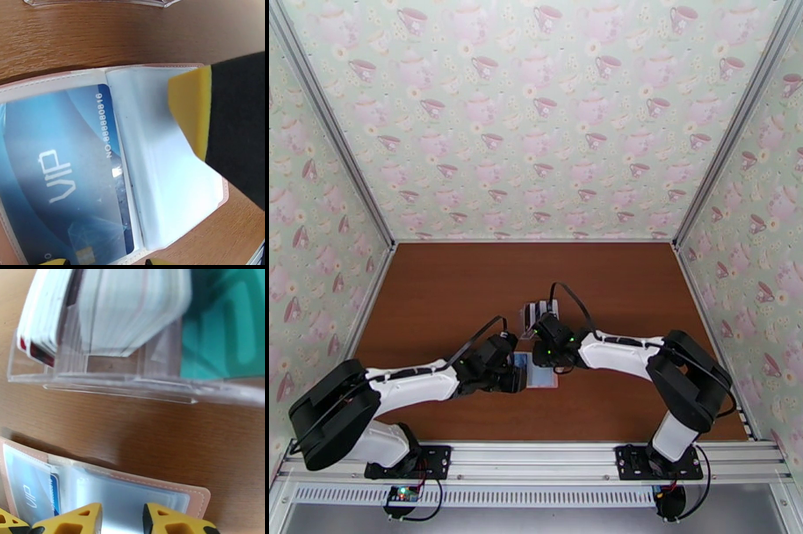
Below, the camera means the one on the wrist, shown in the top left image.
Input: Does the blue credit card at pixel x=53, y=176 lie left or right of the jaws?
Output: Left
